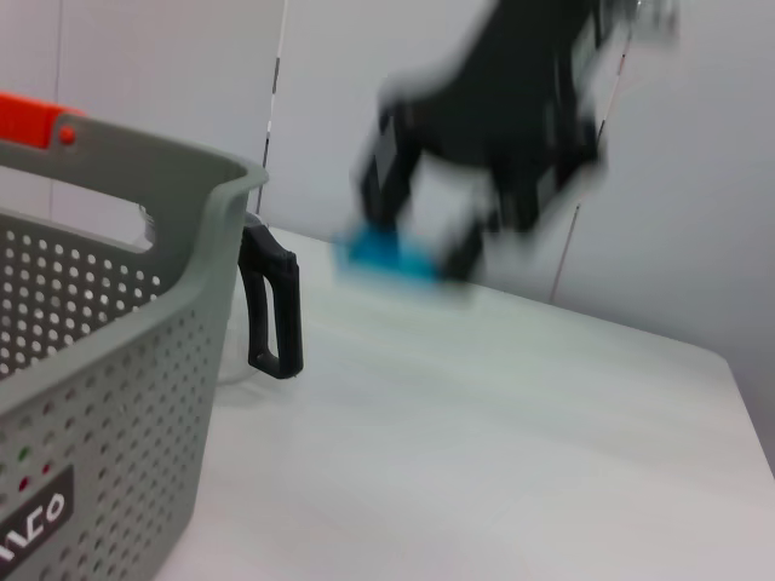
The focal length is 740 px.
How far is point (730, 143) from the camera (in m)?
0.808
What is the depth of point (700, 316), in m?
0.872
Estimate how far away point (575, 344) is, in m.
0.784
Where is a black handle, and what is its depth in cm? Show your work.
Pixel: (264, 259)
Edge pixels: (266, 228), (274, 377)
Size in pixels = √((274 − 266)² + (377 − 228)²) = 149 px
Actual size ≈ 10.8 cm
Distance from the camera = focal length × actual size / size in pixels = 740 × 10.8 / 149 = 53.6 cm
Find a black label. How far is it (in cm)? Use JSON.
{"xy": [46, 511], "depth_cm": 23.5}
